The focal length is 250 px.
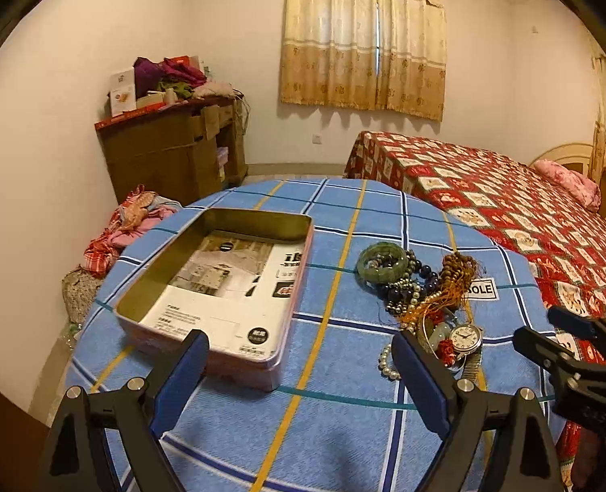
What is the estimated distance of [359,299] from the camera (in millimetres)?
247

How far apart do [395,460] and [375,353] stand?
96 mm

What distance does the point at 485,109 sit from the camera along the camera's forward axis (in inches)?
67.19

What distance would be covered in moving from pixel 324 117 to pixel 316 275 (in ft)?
6.88

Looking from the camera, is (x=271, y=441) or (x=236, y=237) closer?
(x=271, y=441)

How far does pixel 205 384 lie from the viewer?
163 mm

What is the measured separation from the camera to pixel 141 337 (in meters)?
0.16

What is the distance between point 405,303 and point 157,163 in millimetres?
1263

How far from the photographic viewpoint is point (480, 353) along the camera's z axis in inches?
6.81

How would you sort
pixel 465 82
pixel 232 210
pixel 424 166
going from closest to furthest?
1. pixel 232 210
2. pixel 424 166
3. pixel 465 82

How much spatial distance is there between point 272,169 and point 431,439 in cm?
234.3

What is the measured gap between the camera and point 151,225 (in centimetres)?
100.0

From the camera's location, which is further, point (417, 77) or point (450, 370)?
point (417, 77)

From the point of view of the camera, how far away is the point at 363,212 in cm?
39.1

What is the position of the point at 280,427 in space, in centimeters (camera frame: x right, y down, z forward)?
(-1.5, 12.6, 13.8)

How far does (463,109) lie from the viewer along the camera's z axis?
5.829ft

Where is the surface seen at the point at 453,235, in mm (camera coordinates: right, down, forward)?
(233, -19, 336)

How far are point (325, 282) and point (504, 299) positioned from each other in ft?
0.73

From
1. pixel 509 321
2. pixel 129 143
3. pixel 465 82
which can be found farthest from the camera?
pixel 465 82

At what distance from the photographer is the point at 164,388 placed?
0.06 meters

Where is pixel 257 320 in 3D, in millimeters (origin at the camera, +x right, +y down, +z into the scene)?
(-42, 69, 221)

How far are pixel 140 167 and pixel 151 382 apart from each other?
1349 mm
